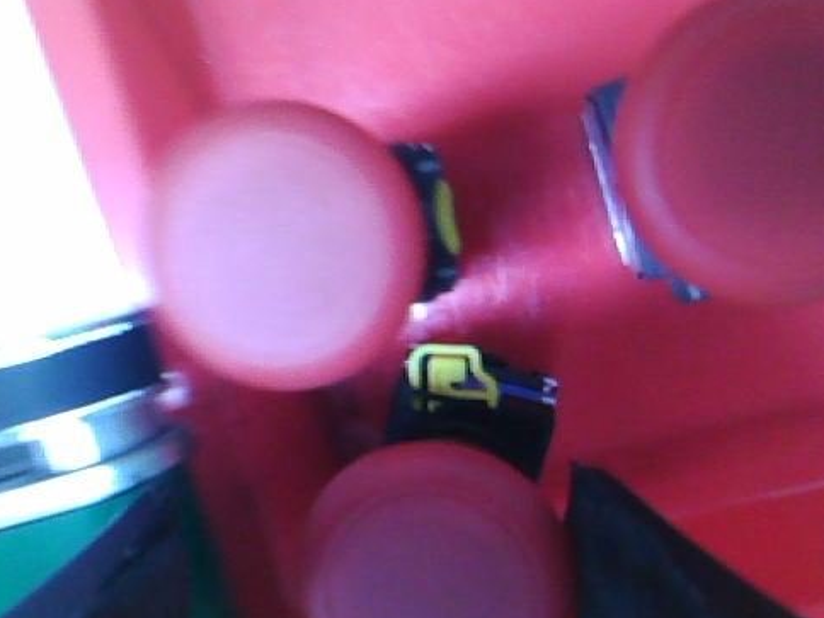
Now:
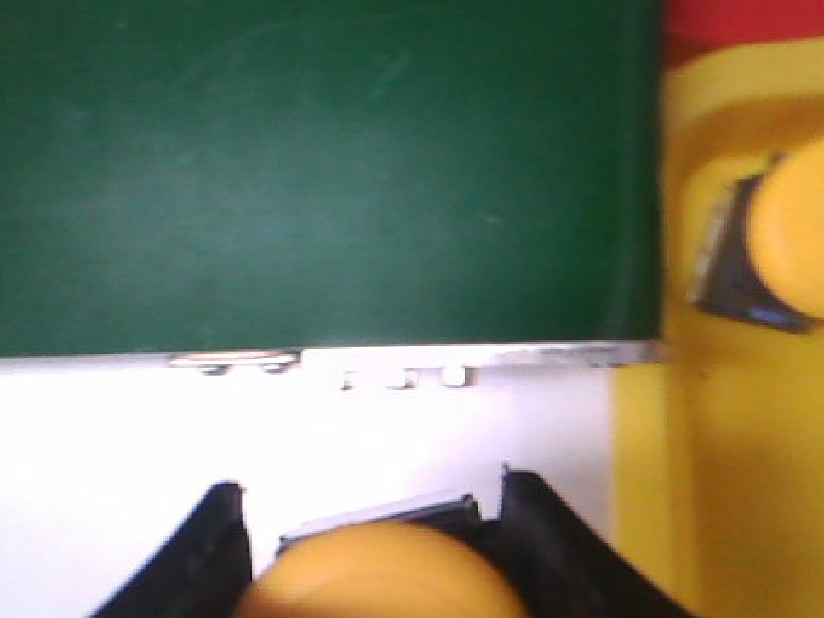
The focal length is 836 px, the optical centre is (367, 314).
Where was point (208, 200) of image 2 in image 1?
out of view
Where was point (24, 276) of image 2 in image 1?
out of view
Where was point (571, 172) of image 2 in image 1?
out of view
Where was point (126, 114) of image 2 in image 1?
out of view
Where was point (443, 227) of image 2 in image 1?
out of view
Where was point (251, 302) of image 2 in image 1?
out of view
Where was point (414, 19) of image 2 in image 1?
out of view
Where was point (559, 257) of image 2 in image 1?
out of view
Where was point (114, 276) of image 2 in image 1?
out of view
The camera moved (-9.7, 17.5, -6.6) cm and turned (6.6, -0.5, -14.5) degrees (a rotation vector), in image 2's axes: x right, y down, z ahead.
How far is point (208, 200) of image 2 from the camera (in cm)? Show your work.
Match in image 1: out of view, so can't triangulate
Depth ≈ 19.7 cm
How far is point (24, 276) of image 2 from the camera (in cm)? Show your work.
Match in image 1: out of view, so can't triangulate
Depth ≈ 20.4 cm
